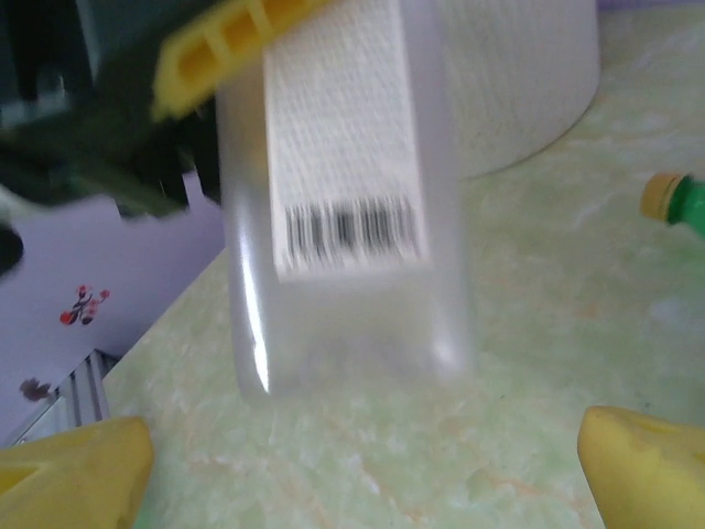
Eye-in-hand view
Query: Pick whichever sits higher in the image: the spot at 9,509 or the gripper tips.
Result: the gripper tips
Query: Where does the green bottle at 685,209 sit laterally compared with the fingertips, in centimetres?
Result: right: 19.1
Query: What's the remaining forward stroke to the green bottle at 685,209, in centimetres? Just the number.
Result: 17.0
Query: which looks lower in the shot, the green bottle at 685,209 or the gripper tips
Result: the gripper tips
